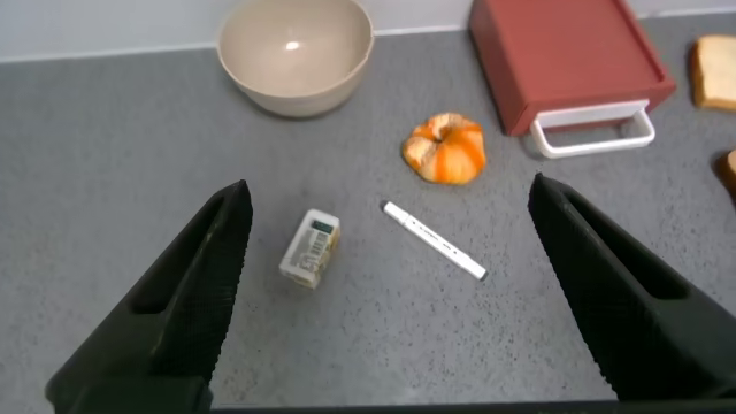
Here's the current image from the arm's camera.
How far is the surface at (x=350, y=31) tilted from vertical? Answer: Roughly 27 degrees.
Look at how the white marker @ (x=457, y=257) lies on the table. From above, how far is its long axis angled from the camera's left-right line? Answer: Roughly 38 degrees.
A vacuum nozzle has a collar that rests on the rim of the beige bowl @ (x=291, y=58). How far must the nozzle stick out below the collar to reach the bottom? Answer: Roughly 3.4 inches.
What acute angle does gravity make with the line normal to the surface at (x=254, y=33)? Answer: Roughly 67 degrees.
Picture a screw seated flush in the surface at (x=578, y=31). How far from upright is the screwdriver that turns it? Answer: Roughly 1 degree.
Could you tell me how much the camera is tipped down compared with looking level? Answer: Roughly 67 degrees.
